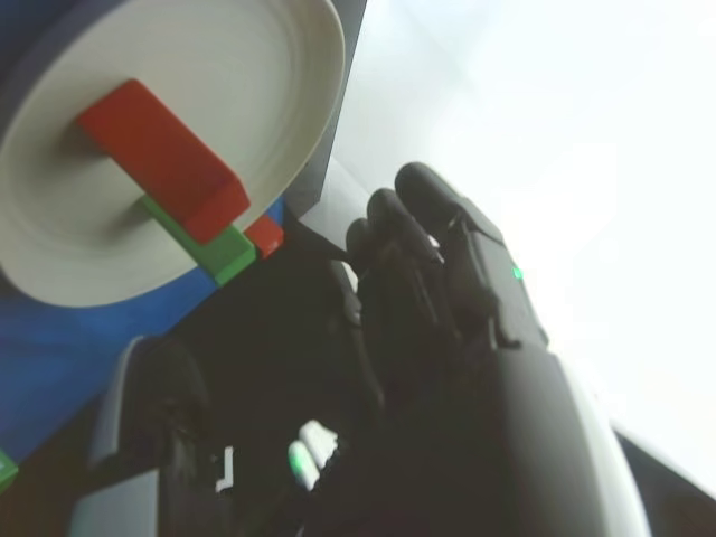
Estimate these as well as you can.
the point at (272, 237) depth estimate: 39.8 centimetres
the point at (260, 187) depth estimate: 28.9 centimetres
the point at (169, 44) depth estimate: 14.8 centimetres
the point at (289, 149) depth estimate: 27.6 centimetres
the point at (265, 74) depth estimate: 21.7 centimetres
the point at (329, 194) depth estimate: 53.0 centimetres
